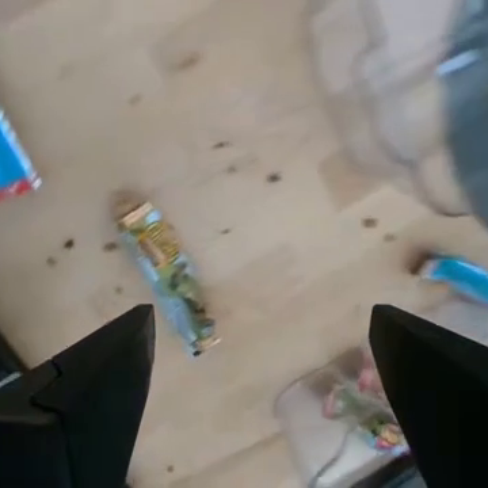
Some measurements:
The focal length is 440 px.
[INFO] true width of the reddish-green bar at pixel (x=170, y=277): 3.5 cm
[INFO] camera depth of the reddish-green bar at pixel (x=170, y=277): 34.2 cm
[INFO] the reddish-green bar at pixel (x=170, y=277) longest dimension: 14.7 cm
